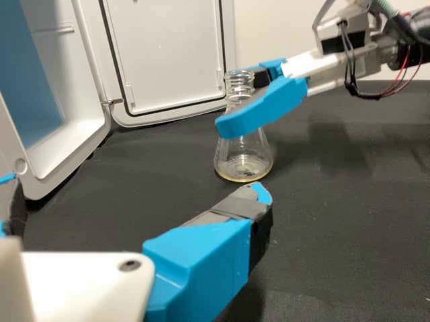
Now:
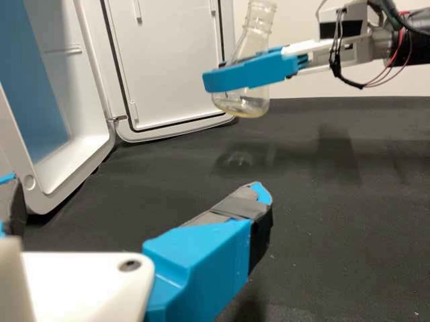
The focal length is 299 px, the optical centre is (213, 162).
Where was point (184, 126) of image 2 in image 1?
[183, 110]
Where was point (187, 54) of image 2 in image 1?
[185, 34]
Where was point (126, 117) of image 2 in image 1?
[122, 100]
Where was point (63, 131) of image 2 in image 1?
[56, 114]
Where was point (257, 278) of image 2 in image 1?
[260, 264]
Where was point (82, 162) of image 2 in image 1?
[77, 146]
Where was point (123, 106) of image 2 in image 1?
[118, 89]
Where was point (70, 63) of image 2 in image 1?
[62, 43]
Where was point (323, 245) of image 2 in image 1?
[328, 230]
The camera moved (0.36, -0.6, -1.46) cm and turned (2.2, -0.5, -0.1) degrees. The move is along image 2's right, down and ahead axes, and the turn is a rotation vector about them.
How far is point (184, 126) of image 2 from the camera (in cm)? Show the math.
In image 1: (183, 110)
Lens distortion: small
Corrected for the turn = (183, 110) rotated by (-2.2, 0.5, 0.1) degrees = (186, 122)
Disparity in y = 122 - 126 = -4 px, too small to triangulate
Estimated depth ≈ 63.2 cm
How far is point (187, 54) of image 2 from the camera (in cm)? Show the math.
In image 1: (185, 34)
Lens distortion: small
Corrected for the turn = (185, 34) rotated by (-2.2, 0.5, 0.1) degrees = (188, 47)
Disparity in y = 47 - 54 = -7 px, too small to triangulate
Estimated depth ≈ 58.5 cm
